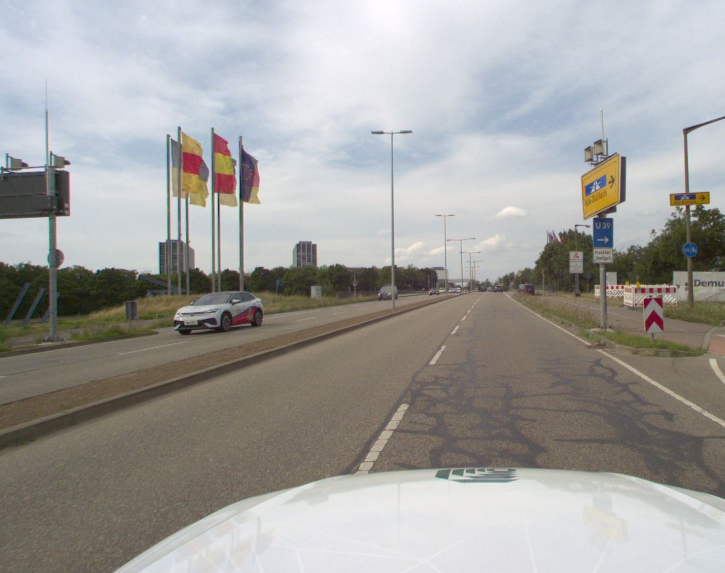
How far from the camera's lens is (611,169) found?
12561mm

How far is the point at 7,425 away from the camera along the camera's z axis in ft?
19.5

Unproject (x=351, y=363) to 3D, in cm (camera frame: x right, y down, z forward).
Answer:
(-13, 147, 982)

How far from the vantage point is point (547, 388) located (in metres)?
6.69

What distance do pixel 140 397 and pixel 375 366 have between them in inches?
147

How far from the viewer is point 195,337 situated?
18.9 m

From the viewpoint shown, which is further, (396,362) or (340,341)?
(340,341)

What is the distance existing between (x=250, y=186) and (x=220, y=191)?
3.87 metres

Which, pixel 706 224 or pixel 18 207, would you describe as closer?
pixel 18 207

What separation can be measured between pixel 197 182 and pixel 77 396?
5537 cm

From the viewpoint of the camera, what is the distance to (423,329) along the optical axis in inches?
650

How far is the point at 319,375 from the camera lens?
8693mm

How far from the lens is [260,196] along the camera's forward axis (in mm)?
65170

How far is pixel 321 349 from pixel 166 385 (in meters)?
4.71

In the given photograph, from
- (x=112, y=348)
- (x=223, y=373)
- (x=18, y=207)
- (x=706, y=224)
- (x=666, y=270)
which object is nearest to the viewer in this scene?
(x=223, y=373)

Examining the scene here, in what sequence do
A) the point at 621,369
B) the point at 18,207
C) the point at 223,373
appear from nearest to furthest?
the point at 621,369 < the point at 223,373 < the point at 18,207

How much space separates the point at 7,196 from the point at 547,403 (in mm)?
19797

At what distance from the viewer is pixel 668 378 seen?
22.6ft

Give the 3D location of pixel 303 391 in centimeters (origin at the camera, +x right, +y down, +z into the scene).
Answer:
(-76, 149, 746)

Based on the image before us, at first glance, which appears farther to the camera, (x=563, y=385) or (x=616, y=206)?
(x=616, y=206)

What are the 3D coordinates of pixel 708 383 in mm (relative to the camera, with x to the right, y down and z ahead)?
(5116, 1450, 6416)

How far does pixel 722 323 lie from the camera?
51.1ft

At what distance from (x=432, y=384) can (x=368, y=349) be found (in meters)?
4.49
